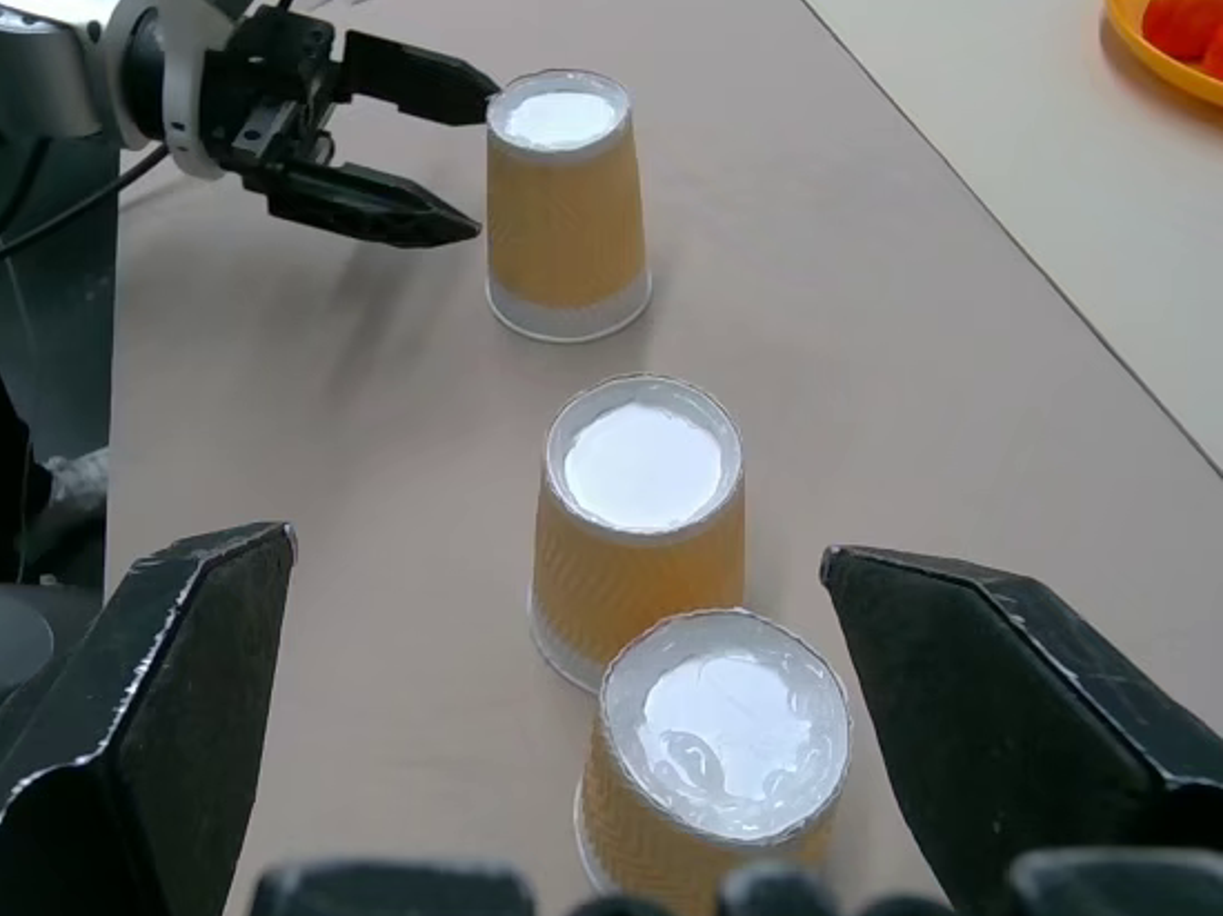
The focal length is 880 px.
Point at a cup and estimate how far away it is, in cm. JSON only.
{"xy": [568, 274], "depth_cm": 33.9}
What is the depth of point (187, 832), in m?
0.07
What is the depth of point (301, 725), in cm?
28.5
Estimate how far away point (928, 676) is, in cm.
8.2
